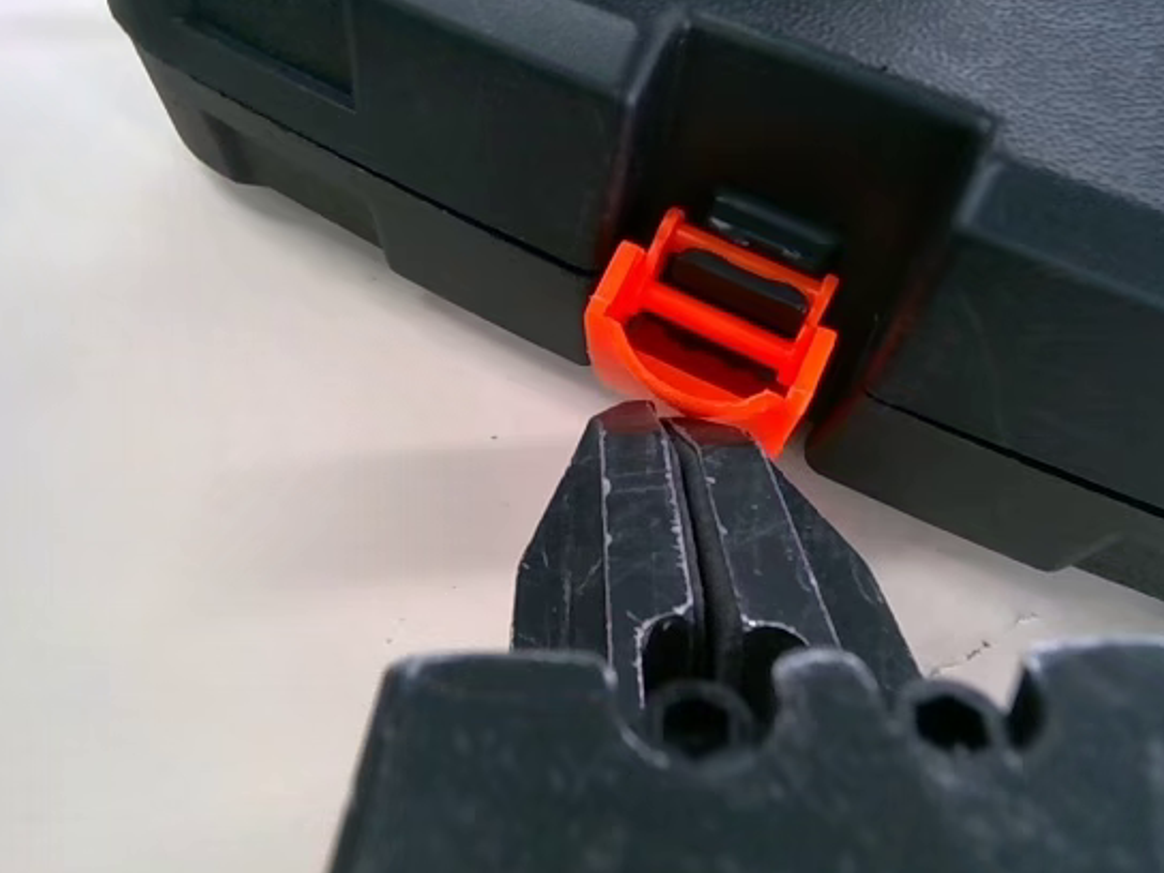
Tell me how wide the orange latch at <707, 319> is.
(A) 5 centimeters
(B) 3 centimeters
B

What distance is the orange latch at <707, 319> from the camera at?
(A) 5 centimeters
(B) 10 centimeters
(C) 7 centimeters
B

